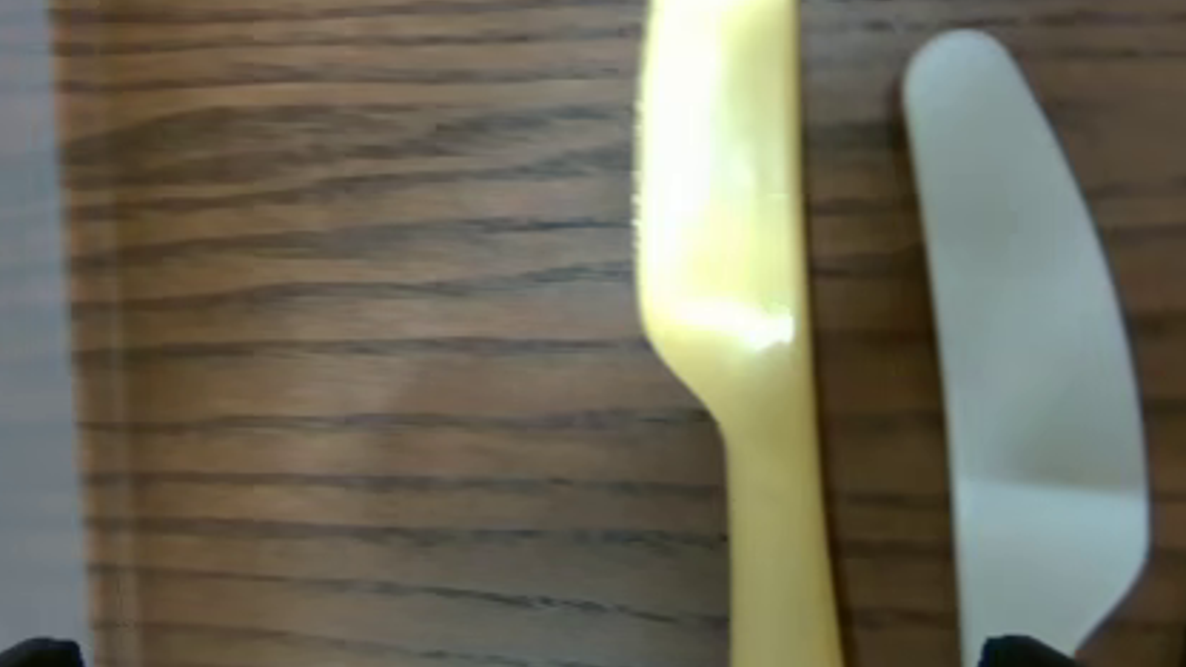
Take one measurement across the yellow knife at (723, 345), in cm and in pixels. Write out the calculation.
Real span ≈ 2.0 cm
Edge pixels: (659, 350), (810, 339)
Apparent span = √((810 - 659)² + (350 - 339)²) = 151 px
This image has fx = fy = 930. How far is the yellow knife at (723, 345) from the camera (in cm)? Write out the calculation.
Distance = focal length · real span / apparent span = 930 · 2.0 / 151 = 12.3 cm
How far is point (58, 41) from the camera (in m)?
0.146
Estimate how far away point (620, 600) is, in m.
0.138
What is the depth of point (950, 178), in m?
0.117
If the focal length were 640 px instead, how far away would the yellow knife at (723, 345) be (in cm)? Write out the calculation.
Distance = focal length · real span / apparent span = 640 · 2.0 / 151 = 8.5 cm
